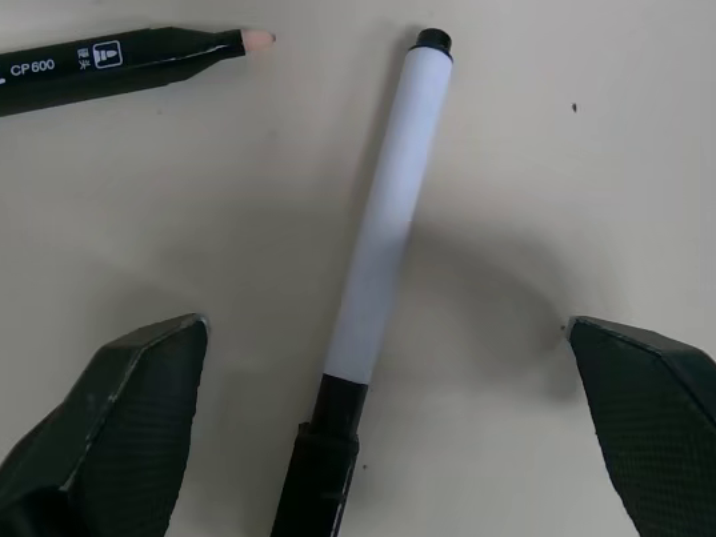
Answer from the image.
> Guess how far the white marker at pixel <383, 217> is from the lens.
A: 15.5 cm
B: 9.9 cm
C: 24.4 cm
B: 9.9 cm
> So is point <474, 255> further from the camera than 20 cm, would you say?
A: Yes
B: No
B: No
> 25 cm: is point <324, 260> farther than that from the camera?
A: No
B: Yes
A: No
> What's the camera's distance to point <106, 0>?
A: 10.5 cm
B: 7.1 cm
A: 10.5 cm
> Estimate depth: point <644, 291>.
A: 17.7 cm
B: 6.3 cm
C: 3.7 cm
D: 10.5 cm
D: 10.5 cm
